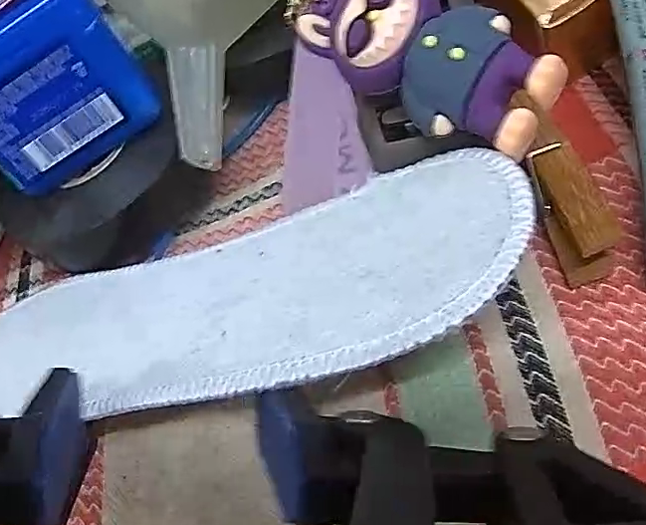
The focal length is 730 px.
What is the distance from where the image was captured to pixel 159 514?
176 mm

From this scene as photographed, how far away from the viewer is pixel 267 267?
0.525 feet

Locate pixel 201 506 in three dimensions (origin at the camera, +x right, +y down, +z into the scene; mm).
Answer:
(-28, 59, 173)

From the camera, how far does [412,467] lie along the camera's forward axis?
88 mm

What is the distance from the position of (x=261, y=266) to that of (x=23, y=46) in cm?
9.5

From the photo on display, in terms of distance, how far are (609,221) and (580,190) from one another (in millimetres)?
11

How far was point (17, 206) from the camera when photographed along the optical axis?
0.760 ft

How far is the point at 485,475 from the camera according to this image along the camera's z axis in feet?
0.299

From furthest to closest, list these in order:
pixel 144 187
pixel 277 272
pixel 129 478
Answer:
pixel 144 187
pixel 129 478
pixel 277 272

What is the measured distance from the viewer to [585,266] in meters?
0.169

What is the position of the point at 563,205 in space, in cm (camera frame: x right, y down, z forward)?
(5.7, -1.2, 16.8)

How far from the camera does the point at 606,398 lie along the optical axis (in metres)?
0.150

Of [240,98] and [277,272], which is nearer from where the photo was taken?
[277,272]

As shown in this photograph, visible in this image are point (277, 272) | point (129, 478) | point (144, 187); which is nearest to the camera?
point (277, 272)

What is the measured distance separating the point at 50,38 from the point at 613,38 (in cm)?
16.0

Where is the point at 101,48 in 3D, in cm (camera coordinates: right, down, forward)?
(-6.2, -6.1, 20.0)

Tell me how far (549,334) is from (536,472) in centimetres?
8.3

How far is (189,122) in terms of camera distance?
0.692 feet

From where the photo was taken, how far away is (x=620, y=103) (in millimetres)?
193

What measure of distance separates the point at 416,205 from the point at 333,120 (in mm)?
48

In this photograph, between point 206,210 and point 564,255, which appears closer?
point 564,255

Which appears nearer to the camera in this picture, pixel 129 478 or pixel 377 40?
pixel 377 40

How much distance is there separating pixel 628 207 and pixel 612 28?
5.4cm
